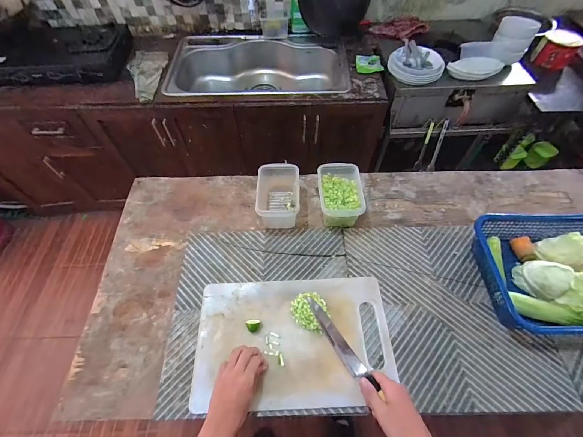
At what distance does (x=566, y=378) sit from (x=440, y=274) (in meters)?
0.281

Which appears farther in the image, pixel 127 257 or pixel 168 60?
pixel 168 60

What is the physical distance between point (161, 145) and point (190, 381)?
3.742 feet

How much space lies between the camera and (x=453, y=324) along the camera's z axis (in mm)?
608

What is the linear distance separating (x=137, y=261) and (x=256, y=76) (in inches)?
48.71

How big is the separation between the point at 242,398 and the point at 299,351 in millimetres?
141

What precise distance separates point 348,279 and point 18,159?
6.296 feet

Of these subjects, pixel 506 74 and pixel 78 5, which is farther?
pixel 78 5

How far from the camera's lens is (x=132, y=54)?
1394 mm

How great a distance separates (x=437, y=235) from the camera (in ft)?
2.359

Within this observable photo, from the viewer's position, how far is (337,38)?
53.86 inches

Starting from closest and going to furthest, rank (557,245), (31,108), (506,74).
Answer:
(557,245)
(506,74)
(31,108)

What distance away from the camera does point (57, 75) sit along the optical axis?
4.161 ft

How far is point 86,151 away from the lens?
1.431 m

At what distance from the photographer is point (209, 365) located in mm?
571

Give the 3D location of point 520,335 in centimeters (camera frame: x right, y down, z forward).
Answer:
(47.2, 24.1, 58.9)

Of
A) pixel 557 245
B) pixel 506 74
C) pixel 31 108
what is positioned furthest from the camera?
pixel 31 108

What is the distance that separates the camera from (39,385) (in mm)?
1371

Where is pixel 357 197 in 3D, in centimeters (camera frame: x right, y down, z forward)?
(16.5, -5.2, 71.2)

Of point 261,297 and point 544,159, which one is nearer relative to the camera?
point 261,297

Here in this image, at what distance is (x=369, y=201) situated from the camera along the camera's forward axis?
80.0 cm

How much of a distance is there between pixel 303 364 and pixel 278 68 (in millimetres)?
1478

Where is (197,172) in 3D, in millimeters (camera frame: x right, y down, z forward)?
(-486, -238, 1479)
